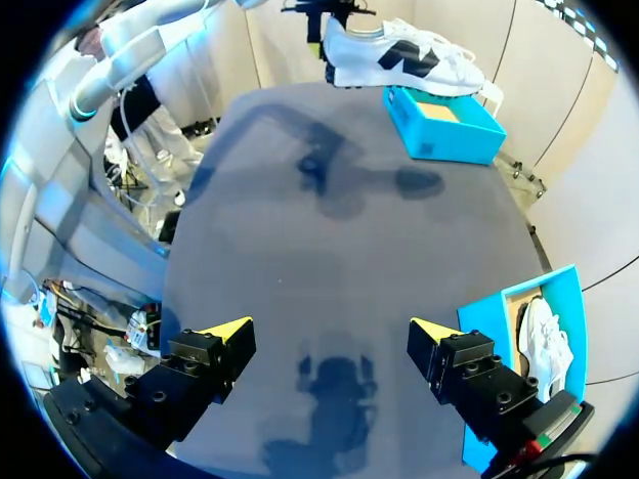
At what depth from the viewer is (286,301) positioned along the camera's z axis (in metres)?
0.387

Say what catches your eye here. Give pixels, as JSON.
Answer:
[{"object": "shoe", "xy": [390, 58]}]

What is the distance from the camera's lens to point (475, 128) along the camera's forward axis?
15.73 inches

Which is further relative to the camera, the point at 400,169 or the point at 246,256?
the point at 400,169

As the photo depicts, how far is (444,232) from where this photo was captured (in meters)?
0.423

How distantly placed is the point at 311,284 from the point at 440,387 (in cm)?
33.9

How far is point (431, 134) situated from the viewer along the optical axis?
0.444 meters

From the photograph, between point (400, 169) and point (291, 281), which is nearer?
point (291, 281)

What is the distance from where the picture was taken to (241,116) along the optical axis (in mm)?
705

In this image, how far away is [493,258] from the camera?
38.3 centimetres

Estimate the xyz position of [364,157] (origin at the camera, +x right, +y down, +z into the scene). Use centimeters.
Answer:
(11.7, -22.1, 53.8)

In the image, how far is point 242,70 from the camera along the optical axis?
150.5cm

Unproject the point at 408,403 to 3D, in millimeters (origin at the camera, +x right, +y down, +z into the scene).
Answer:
(154, 294, 278)

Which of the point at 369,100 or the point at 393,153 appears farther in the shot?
the point at 369,100

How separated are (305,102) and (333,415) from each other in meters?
0.933

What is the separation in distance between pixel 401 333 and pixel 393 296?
0.072 m

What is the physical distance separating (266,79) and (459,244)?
2.123 meters

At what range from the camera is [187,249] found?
1.493 feet
